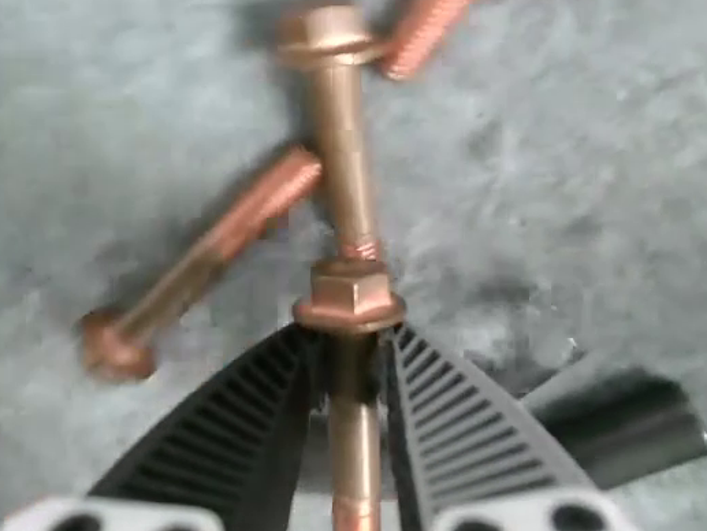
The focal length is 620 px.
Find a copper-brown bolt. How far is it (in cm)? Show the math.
Position in the image: (118, 352)
Endpoints: (88, 369), (317, 182)
Apparent size = √((317 − 88)² + (369 − 182)²) = 296 px
Actual size ≈ 6.9 cm
Distance from the camera = focal length × actual size / apparent size = 620 × 6.9 / 296 = 14.5 cm
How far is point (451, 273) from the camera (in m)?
0.14
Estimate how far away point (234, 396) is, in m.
0.10
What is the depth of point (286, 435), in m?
0.10
